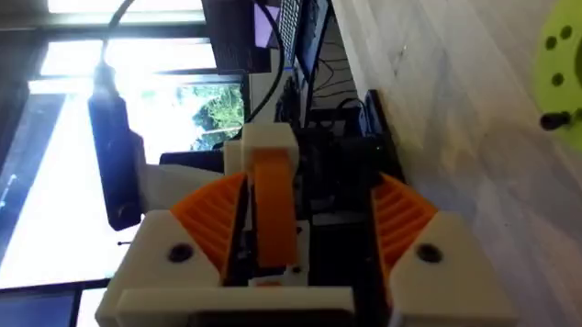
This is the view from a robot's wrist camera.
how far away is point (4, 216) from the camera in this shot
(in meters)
In this image, the depth of point (4, 216) is roughly 2.574 m.
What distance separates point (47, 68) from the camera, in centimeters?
Looking through the camera, point (47, 68) is about 313.9 cm away.
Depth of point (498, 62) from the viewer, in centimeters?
The estimated depth of point (498, 62) from the camera is 22.8 cm.
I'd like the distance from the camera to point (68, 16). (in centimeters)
Along the camera's viewing axis, point (68, 16) is 312.9 cm out.
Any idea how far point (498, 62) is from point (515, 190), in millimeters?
Between point (498, 62) and point (515, 190), the distance is 89 mm.
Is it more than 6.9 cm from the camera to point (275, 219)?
Yes.
